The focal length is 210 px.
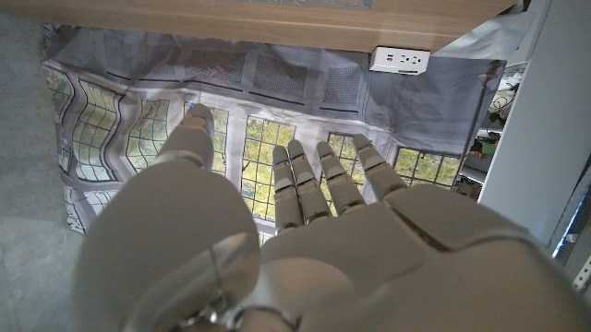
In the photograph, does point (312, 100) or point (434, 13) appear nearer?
point (434, 13)

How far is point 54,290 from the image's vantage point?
1019 mm

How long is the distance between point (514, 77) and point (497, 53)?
1.006m

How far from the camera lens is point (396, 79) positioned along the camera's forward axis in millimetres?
630

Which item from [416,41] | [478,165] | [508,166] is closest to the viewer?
[416,41]

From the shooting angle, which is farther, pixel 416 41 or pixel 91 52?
pixel 91 52

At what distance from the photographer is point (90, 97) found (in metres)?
0.816

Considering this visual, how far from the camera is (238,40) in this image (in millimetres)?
680

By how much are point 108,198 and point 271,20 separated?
0.979 meters

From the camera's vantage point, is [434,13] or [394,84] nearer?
[434,13]

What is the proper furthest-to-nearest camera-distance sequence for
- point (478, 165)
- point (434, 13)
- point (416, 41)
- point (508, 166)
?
point (478, 165)
point (508, 166)
point (416, 41)
point (434, 13)

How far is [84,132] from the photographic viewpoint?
80.5 cm

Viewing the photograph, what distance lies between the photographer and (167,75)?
721mm

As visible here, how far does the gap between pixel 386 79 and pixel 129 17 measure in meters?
0.789

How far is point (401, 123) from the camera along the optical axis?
62.8 cm

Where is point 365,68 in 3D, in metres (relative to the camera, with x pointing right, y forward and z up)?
(0.229, 0.634, 0.291)

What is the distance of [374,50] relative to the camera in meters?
0.595

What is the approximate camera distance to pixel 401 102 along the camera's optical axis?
24.71 inches

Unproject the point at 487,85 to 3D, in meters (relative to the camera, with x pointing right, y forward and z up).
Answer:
(0.513, 0.537, 0.207)

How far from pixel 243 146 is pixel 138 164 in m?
0.441

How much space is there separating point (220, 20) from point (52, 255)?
1.284 meters

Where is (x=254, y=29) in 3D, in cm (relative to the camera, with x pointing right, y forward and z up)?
(-10.3, 57.9, 36.6)

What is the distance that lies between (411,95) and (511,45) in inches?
8.80
